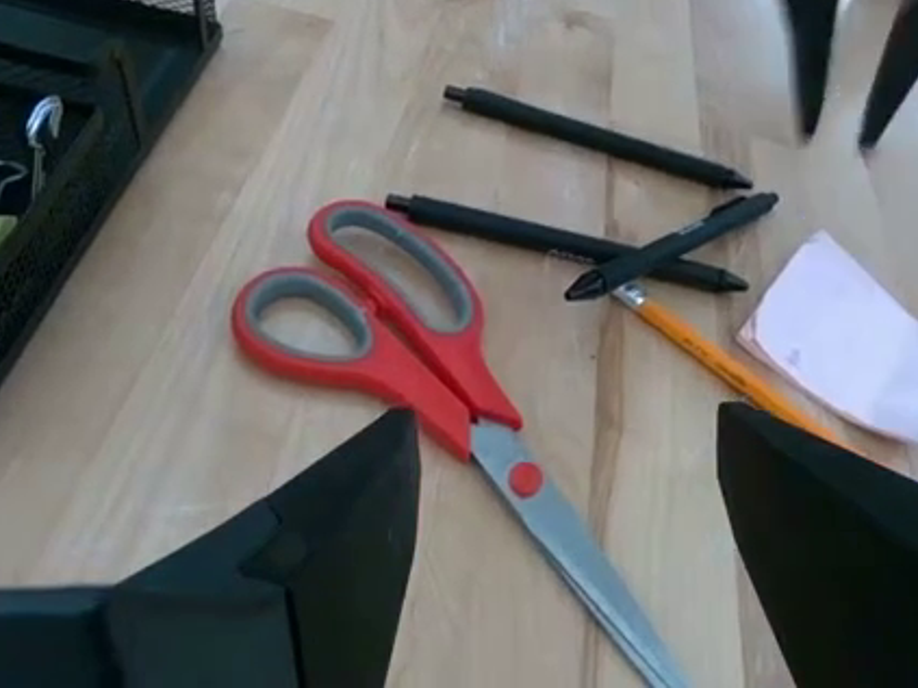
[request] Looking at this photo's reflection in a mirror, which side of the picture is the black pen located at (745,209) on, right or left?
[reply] left
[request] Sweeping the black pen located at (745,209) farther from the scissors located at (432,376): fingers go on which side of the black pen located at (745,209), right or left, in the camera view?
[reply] left
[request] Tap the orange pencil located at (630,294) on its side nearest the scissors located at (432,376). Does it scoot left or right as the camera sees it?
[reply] right
